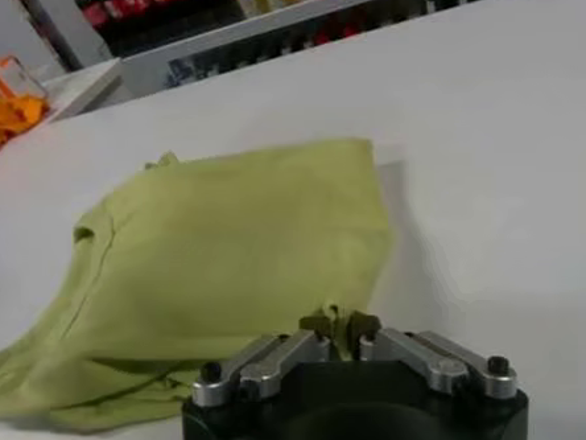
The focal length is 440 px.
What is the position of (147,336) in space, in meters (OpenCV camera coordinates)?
(-0.084, 0.067, 0.259)

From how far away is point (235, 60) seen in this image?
1.357 m

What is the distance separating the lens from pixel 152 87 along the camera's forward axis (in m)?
1.452

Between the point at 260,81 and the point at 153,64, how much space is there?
77.7cm

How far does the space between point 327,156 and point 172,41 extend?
40.58 inches

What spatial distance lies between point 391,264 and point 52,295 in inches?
11.80

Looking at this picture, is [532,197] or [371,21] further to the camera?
[371,21]

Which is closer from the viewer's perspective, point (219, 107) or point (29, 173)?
point (219, 107)

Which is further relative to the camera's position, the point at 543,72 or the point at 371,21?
the point at 371,21

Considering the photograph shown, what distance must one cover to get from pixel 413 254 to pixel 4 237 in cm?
47.1

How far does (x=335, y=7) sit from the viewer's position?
1.004 meters

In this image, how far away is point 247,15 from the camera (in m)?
1.087

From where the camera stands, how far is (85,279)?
36.0 cm

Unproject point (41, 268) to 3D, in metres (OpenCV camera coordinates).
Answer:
(-0.238, 0.047, 0.435)

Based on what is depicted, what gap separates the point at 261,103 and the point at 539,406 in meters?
0.426

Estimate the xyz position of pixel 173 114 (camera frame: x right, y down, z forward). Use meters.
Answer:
(-0.157, -0.140, 0.599)

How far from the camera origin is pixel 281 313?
26.5 cm

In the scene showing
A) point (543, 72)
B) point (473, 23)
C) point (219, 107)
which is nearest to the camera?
point (543, 72)

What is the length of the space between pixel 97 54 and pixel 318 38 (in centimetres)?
64.1

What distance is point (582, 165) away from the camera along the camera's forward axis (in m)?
0.269

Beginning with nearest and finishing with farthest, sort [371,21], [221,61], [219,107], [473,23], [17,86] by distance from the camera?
[473,23] < [219,107] < [17,86] < [371,21] < [221,61]

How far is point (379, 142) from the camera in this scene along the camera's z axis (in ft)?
1.228

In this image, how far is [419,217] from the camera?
29.3 centimetres
